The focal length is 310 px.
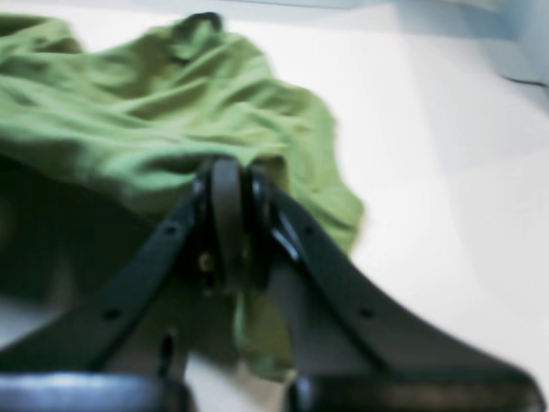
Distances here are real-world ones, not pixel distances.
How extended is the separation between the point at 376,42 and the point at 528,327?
15.69 inches

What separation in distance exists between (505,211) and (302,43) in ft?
1.076

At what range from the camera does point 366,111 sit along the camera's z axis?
0.387 m

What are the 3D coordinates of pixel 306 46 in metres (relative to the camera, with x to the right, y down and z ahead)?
(0.045, -0.227, 0.453)

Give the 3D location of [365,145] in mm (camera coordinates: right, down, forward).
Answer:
(98, -66, 355)

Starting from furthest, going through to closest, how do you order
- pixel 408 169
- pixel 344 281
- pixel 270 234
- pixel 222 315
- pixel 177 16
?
1. pixel 177 16
2. pixel 408 169
3. pixel 222 315
4. pixel 270 234
5. pixel 344 281

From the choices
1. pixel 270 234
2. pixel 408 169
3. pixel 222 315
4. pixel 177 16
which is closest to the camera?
pixel 270 234

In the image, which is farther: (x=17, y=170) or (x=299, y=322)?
(x=17, y=170)

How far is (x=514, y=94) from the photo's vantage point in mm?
431

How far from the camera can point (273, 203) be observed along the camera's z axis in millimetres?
94

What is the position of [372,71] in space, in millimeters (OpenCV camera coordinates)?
(129, -179, 433)

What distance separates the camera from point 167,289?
67 millimetres

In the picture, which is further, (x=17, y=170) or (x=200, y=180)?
(x=17, y=170)

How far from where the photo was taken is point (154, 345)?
0.062m

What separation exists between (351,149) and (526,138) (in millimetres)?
208

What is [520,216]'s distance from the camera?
1.059 feet

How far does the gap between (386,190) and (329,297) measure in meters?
0.282

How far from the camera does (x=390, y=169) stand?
0.339 m

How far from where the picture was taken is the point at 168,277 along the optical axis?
0.068 m

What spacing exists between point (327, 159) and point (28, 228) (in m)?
0.280

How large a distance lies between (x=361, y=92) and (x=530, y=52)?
10.46 inches

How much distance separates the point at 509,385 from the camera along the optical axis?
0.040 meters

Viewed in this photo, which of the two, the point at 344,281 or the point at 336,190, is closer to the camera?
the point at 344,281
